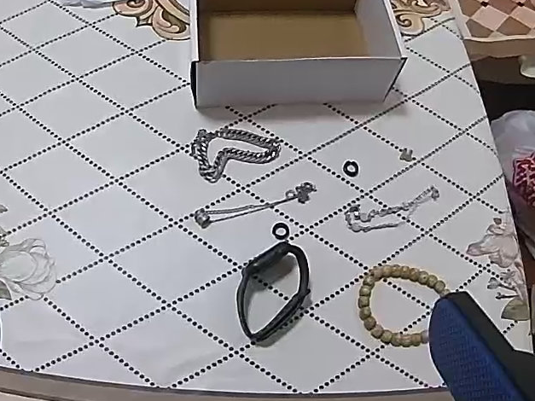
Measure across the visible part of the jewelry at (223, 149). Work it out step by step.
Actual size ~ 6.5 cm
Endpoints: (196, 160), (265, 134)
Size in the image = sqrt((265 - 196)**2 + (160 - 134)**2) = 74 px
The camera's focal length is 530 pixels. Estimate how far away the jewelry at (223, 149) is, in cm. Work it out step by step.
Distance from the camera = focal length * actual size / size in the image = 530 * 6.5 / 74 = 46.6 cm
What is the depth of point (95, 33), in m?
0.518
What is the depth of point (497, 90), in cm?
100.8
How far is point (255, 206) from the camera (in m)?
0.433
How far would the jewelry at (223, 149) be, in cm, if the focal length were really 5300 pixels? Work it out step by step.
Distance from the camera = focal length * actual size / size in the image = 5300 * 6.5 / 74 = 465.5 cm
